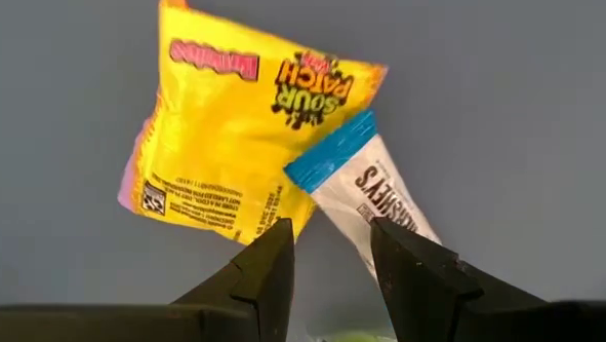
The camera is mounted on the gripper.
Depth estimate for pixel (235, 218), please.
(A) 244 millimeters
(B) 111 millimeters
(B)
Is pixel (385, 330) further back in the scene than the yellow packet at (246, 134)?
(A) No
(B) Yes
(B)
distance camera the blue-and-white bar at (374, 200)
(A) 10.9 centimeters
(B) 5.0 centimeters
(A)
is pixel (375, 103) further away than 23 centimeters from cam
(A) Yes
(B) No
(B)
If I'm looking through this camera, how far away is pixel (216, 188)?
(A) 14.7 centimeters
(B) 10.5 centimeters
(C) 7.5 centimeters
(B)
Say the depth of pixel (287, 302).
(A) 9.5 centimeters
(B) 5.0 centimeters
(A)
